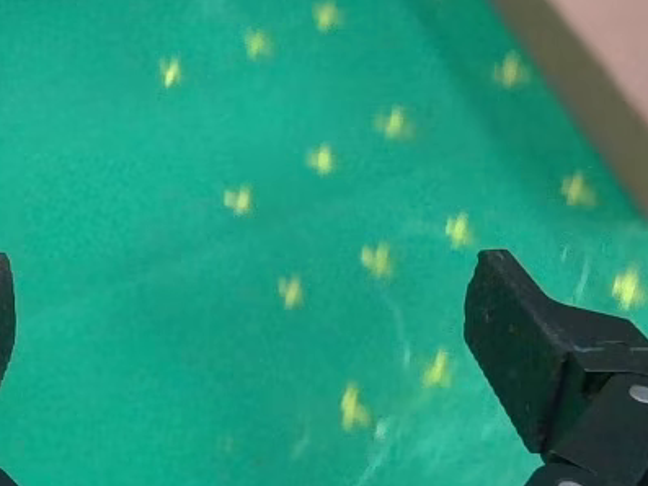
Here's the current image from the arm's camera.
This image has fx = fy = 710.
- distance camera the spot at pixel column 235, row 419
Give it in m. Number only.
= 0.293
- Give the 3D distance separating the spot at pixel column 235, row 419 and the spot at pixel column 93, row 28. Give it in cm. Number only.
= 21.0
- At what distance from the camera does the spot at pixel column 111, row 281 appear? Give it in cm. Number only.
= 30.6
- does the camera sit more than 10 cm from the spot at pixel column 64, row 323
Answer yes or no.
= yes
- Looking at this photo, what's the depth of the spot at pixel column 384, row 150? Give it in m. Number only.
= 0.345
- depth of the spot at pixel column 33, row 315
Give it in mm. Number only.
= 297
